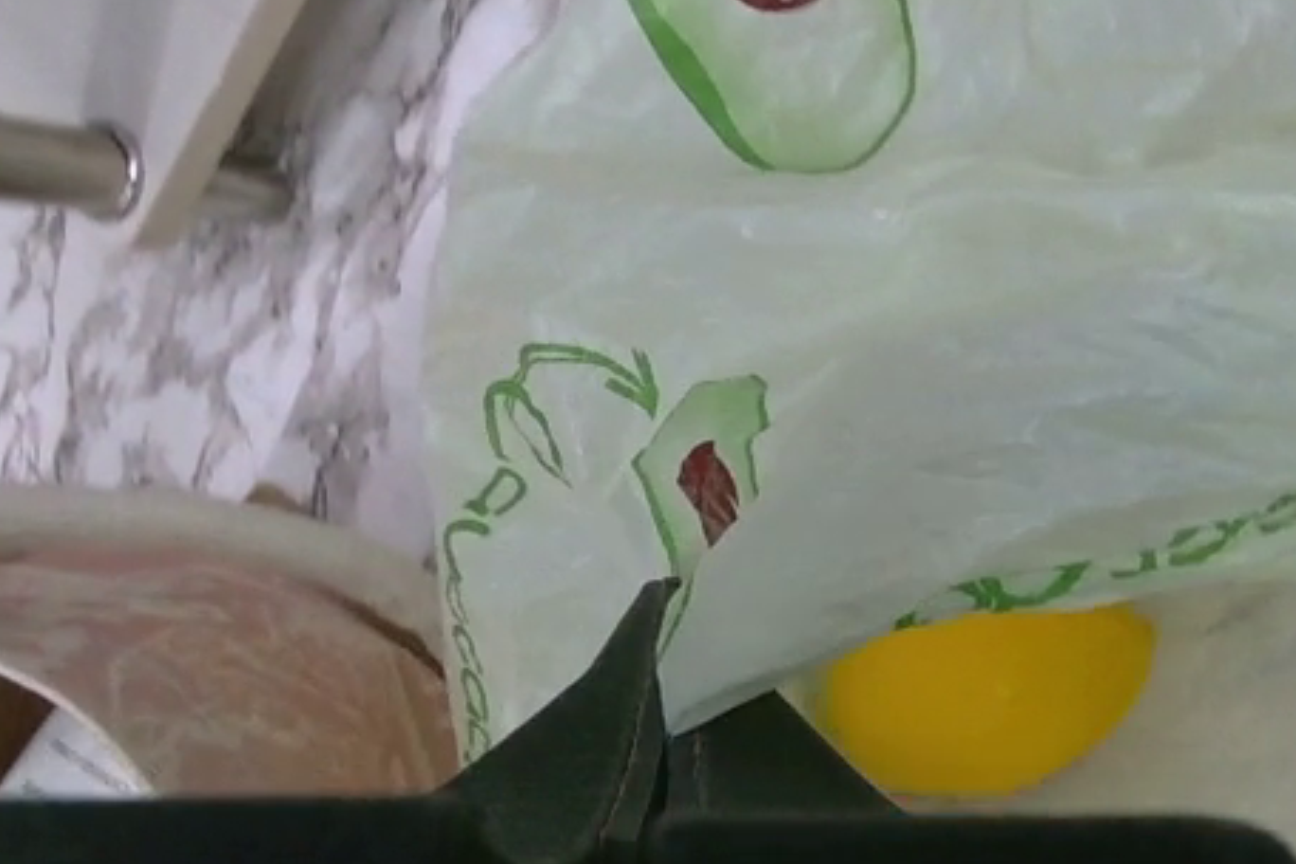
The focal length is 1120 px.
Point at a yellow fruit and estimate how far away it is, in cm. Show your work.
Pixel: (973, 703)
Edges: (823, 714), (1135, 695)
Span in the image = √((1135 - 823)² + (714 - 695)²) = 313 px
Real span ≈ 8.4 cm
Distance = focal length · real span / span in the image = 1120 · 8.4 / 313 = 30.1 cm
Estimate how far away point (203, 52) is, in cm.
31.8
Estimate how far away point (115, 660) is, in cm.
17.8
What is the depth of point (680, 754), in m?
0.088
